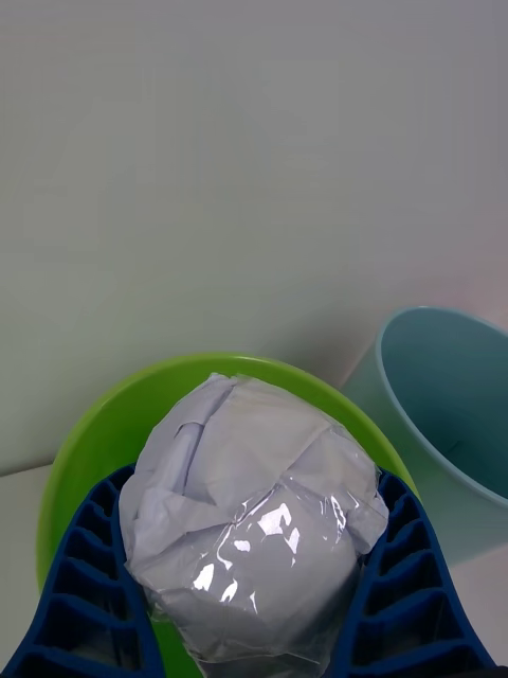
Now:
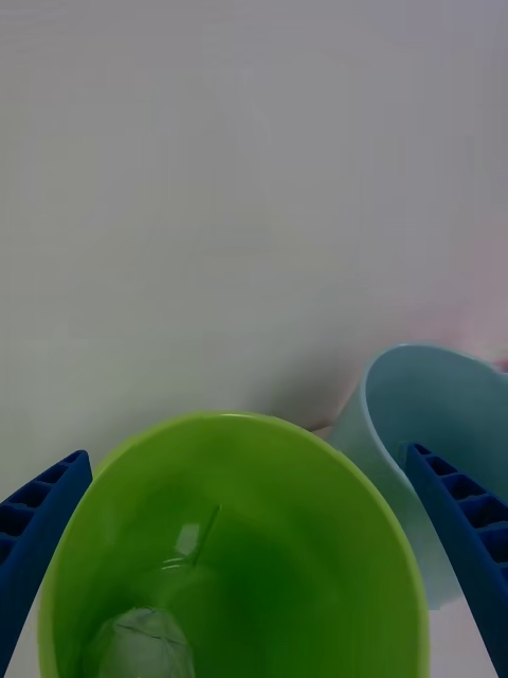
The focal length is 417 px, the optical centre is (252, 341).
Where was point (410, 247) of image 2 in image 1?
[434, 207]
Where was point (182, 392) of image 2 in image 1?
[188, 346]
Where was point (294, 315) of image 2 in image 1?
[309, 272]
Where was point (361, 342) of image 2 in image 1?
[374, 308]
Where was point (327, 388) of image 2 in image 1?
[336, 354]
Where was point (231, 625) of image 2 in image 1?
hidden
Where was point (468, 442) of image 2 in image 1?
[480, 413]
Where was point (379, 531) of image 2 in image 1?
hidden
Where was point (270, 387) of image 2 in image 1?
[278, 348]
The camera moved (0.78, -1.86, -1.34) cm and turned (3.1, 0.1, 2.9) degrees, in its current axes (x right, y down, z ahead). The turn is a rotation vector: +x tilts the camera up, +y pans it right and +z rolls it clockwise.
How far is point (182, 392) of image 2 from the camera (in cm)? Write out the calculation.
In image 1: (188, 346)
Lens distortion: small
With the camera's turn undone = (188, 346) rotated by (-3.1, -0.1, -2.9) degrees = (188, 372)
Disparity in y = 372 - 392 = -20 px
Pixels from centre = 372 - 341 = 31 px
Depth = (focal length · move down - pixels from centre · move ahead) / disparity = (417 · (-1.86) - 31 · (-1.34)) / (-20) = (-775.62 - (-41.54)) / (-20) = -734.08 / (-20) = 36.7 cm
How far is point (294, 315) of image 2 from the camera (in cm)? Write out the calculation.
In image 1: (309, 272)
Lens distortion: small
With the camera's turn undone = (309, 272) rotated by (-3.1, -0.1, -2.9) degrees = (305, 292)
Disparity in y = 292 - 315 = -23 px
Pixels from centre = 292 - 341 = -49 px
Depth = (focal length · move down - pixels from centre · move ahead) / disparity = (417 · (-1.86) - (-49) · (-1.34)) / (-23) = (-775.62 - 65.66) / (-23) = -841.28 / (-23) = 36.6 cm
